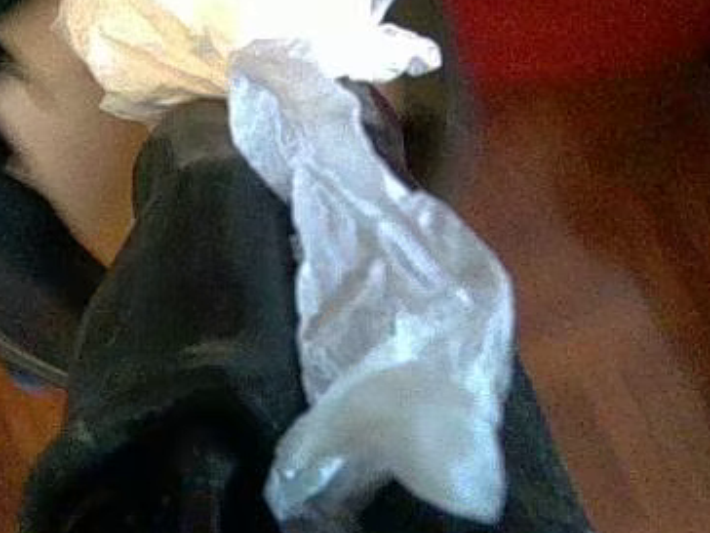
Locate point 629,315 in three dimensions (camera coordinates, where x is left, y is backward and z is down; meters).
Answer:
(-0.232, -0.720, 0.039)

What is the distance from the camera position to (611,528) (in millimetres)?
729

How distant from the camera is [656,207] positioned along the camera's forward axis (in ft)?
2.36

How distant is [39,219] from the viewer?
472mm

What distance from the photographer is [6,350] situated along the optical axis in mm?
372

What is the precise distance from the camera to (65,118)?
0.46 m

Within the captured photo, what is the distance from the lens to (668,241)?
720 millimetres

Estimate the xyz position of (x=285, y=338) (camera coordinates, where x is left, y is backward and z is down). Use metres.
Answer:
(0.005, -0.059, 0.005)

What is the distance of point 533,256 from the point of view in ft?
2.33

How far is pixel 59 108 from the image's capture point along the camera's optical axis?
45.3 centimetres

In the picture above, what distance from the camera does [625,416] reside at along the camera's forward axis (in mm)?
725
